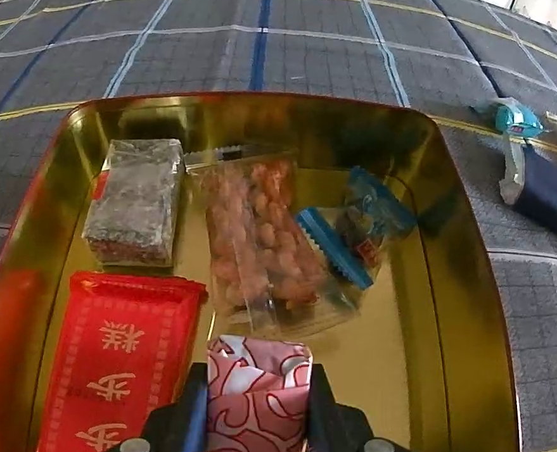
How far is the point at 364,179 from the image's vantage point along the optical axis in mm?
192

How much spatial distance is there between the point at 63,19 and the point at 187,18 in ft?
0.52

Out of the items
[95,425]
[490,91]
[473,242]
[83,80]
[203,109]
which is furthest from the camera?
[490,91]

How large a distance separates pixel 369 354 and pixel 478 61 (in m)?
0.32

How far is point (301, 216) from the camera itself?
167 mm

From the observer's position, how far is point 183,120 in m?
0.18

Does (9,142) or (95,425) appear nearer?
(95,425)

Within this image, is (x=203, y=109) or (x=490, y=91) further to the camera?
(x=490, y=91)

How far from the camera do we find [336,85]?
26.6cm

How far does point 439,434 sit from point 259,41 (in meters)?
0.30

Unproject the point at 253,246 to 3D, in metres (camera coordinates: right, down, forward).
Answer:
(-0.010, 0.008, 0.158)

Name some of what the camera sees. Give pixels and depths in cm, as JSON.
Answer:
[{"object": "red packet", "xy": [120, 359], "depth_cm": 13.3}, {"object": "gold tray", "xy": [464, 238], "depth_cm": 14.4}]

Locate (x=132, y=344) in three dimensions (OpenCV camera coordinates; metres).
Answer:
(-0.056, 0.045, 0.137)

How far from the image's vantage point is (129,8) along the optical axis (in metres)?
0.35

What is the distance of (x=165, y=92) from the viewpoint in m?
0.25

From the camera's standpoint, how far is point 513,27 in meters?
0.42

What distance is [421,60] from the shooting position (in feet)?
1.00
